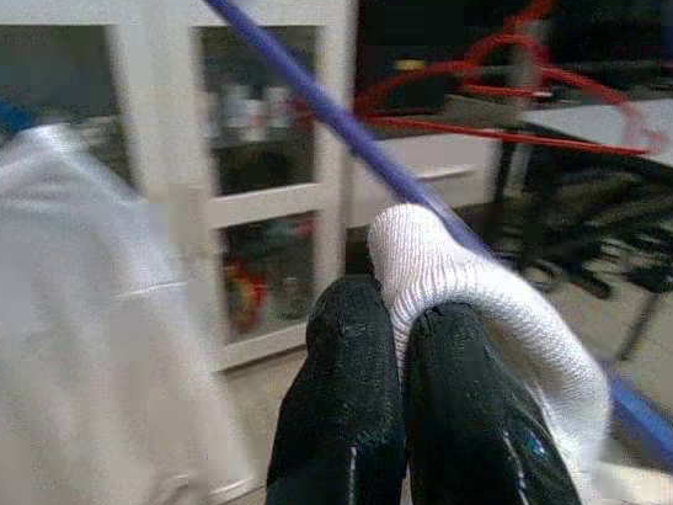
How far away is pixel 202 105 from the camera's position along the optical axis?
880 mm

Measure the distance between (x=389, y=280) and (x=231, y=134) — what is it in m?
0.934

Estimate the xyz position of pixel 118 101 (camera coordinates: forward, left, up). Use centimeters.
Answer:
(83.7, 36.1, 24.9)

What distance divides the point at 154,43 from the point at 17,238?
1.989ft

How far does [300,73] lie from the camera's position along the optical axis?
166mm

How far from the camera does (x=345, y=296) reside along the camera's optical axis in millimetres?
79

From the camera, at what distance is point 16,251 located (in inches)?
12.14

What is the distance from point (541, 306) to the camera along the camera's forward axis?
0.083m

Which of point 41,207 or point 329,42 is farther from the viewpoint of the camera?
point 329,42

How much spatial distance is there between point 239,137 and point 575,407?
0.955 m

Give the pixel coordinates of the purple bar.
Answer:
(320, 104)

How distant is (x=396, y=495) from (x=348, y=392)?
0.58 inches

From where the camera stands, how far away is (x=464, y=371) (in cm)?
6.5

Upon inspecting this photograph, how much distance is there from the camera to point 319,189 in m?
1.107

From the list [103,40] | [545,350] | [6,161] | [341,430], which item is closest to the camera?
[341,430]

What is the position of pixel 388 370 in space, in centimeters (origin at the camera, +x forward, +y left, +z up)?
(6.6, -0.7, -1.6)

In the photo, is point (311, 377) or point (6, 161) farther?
point (6, 161)

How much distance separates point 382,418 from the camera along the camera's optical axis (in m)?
0.060
